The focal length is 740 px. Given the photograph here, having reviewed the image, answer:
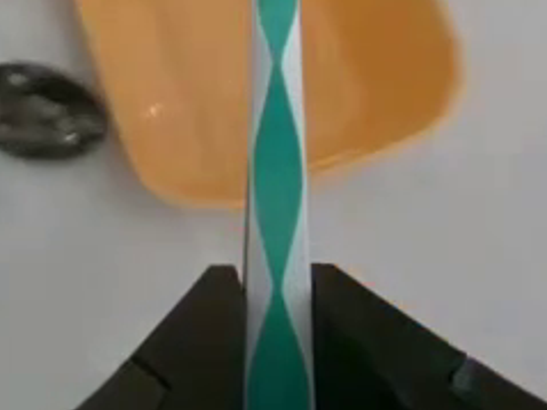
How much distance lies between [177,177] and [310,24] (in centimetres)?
10.5

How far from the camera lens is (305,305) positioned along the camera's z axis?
0.09 metres

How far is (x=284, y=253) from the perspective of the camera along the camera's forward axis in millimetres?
94

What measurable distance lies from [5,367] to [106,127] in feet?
0.39

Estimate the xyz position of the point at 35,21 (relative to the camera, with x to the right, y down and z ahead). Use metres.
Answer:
(-0.114, -0.087, 0.339)

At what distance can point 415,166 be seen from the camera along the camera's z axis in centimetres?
39.3

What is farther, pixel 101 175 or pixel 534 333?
pixel 534 333

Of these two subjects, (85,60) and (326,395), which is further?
(85,60)

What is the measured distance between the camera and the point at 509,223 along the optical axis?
40.6 centimetres

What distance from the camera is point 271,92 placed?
0.10 m

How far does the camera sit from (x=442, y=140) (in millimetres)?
398

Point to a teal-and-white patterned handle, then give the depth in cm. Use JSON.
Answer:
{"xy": [278, 143], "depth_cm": 9.7}

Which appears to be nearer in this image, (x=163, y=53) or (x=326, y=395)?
(x=326, y=395)

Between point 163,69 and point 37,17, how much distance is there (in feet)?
0.21

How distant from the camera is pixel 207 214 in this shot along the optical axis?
0.36 meters

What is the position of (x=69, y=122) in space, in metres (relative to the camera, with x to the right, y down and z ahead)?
(-0.091, -0.037, 0.320)

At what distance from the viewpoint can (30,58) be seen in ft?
1.11

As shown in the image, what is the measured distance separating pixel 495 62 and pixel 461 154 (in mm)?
55
